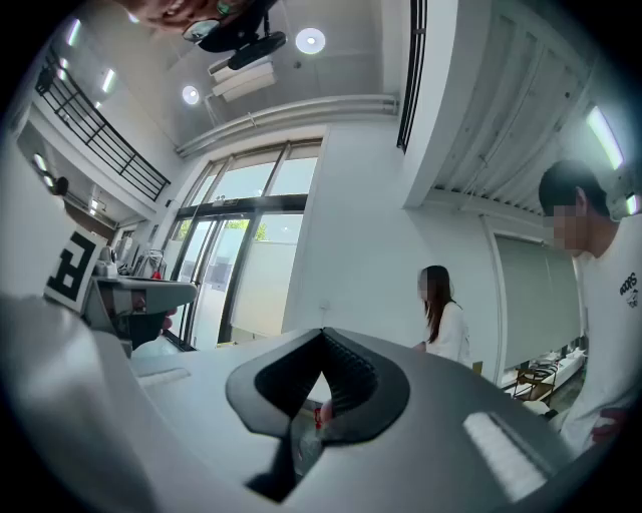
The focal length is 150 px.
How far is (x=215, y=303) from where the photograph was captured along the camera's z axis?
1.939 meters

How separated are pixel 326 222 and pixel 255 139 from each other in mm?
3364

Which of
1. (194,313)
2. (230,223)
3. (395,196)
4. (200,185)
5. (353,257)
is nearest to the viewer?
(353,257)

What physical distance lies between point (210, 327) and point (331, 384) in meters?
2.597

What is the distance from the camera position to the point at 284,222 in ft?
7.414

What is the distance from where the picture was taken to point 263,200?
236.7cm

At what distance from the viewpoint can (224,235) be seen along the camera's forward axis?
2384mm

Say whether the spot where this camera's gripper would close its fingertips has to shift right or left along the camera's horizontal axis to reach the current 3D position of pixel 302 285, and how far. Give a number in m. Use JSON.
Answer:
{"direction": "left", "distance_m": 0.199}

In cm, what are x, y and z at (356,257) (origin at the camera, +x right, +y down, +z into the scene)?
(34.0, 3.1, 150.3)

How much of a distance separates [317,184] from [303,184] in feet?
2.172

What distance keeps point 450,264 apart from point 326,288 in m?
1.318

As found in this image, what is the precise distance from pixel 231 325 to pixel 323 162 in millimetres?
2734

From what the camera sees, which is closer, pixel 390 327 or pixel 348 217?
pixel 390 327

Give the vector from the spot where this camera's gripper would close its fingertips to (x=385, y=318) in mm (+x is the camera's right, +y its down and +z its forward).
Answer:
(572, 526, 1140)

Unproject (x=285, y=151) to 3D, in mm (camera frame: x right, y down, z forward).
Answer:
(-837, -2285, 2956)

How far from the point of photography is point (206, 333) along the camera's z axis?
5.858ft

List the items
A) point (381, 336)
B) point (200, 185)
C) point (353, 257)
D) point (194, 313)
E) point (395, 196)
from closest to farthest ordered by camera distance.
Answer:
point (381, 336) < point (353, 257) < point (395, 196) < point (194, 313) < point (200, 185)

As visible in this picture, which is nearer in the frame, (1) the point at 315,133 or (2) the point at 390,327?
(2) the point at 390,327

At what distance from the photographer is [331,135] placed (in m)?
2.407

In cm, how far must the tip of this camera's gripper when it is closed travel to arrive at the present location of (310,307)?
138.3

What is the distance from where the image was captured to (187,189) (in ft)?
10.292

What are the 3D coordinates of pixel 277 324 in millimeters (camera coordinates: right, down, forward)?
(-556, 861, 1713)

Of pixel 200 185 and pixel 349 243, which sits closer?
pixel 349 243

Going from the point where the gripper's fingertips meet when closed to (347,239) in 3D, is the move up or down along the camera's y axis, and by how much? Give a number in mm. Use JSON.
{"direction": "up", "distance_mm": 201}

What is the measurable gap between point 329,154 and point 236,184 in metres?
2.175

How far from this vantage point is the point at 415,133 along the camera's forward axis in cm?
102.2

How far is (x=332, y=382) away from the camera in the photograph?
0.286 ft
